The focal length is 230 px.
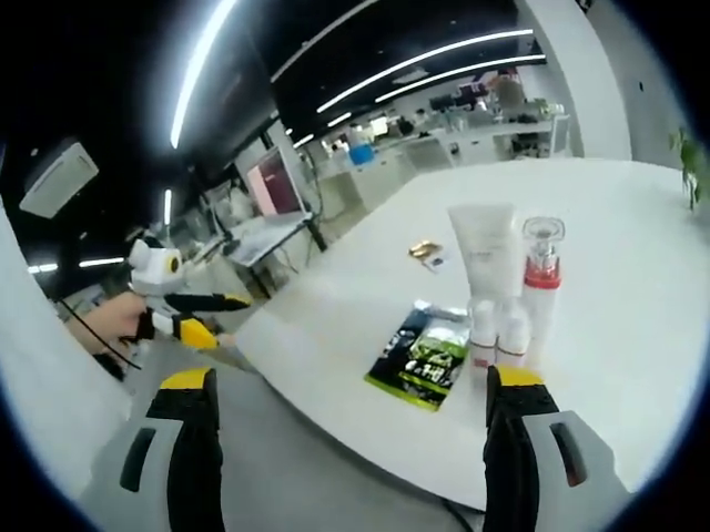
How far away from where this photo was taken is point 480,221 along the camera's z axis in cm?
17.4

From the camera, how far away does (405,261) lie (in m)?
0.517

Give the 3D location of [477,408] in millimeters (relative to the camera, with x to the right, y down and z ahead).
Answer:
(137, 153, 195)

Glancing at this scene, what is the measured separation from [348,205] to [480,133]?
91.44 inches

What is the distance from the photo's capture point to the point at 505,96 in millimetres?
2419

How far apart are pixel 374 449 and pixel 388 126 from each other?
547.5cm

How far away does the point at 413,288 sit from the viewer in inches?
16.75

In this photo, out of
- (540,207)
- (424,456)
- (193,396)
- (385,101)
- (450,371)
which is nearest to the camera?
(193,396)

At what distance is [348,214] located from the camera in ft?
12.157

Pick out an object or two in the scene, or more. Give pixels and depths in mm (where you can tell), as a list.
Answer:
- dark green flat packet (424, 354): 290 mm
- tall white tube (485, 248): 182 mm
- red collar (543, 277): 147 mm
- white table (621, 288)

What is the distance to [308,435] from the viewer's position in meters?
0.253

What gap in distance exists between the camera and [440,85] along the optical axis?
138.07 inches

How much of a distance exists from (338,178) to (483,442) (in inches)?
146.17

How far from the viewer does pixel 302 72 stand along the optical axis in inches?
112.16

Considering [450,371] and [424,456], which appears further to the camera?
[450,371]

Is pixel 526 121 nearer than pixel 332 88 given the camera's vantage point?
Yes

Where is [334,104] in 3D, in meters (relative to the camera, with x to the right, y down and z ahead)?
(-0.371, -3.636, 4.330)

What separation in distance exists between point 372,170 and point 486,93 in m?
3.311
